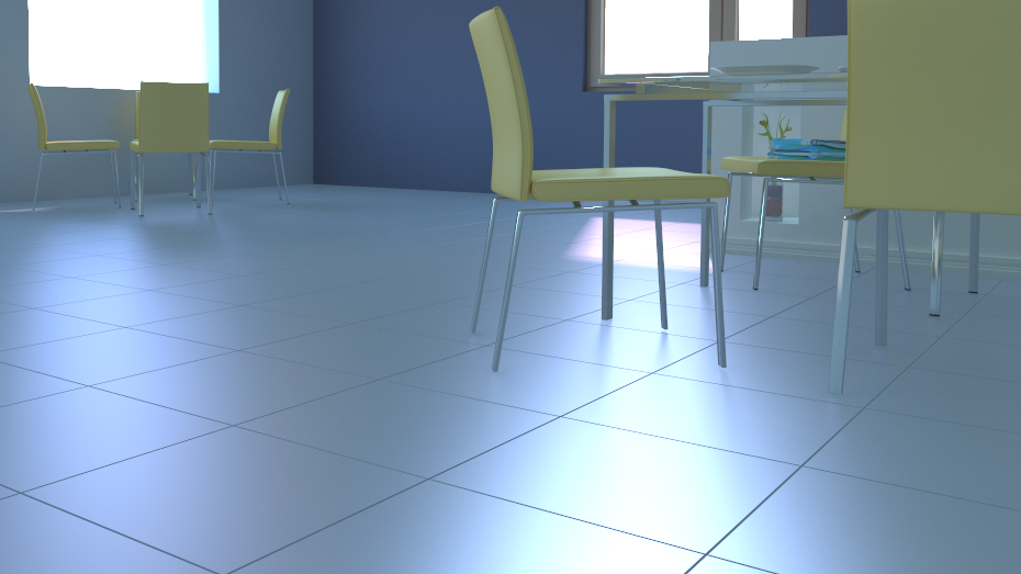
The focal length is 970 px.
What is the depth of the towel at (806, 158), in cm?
301.5
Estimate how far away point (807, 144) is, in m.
2.991
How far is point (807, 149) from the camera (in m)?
2.998
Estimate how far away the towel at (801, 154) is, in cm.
300.9
